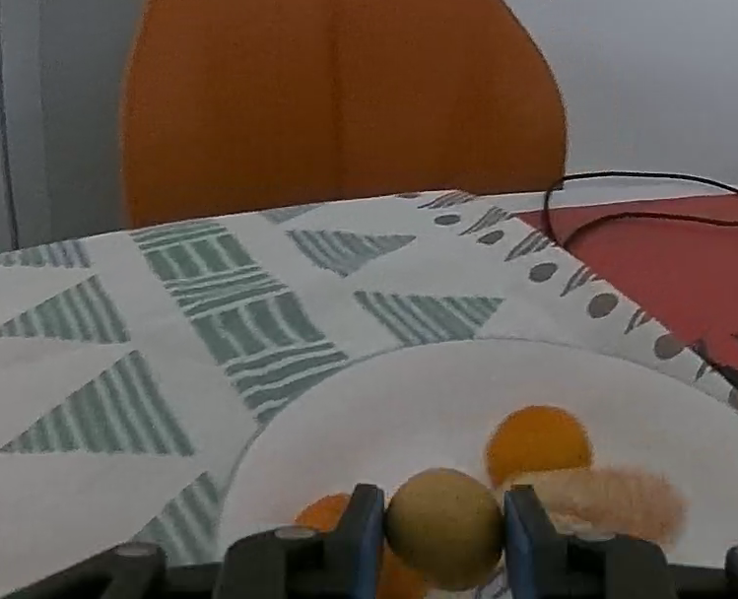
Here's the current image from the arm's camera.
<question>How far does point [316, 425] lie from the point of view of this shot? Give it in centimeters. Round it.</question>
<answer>24 centimeters</answer>
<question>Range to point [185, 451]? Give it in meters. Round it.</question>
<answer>0.27 meters</answer>
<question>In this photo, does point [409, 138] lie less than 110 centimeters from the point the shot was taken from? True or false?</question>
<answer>true</answer>
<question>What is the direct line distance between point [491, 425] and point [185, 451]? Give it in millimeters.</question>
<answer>117 millimeters</answer>
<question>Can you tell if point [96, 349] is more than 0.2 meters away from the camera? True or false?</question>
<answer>true</answer>
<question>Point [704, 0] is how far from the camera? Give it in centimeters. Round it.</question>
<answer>83 centimeters</answer>
